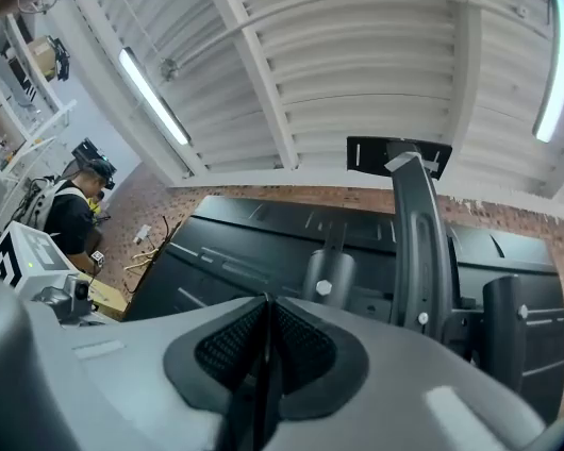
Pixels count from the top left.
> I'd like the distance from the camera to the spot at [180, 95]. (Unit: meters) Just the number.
1.328
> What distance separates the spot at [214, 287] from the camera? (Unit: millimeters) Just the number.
219
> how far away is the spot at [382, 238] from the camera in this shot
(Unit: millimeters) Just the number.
294
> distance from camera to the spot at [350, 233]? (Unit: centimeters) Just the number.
32.0
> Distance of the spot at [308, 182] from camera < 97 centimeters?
No.
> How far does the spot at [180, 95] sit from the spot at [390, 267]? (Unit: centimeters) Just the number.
231.0
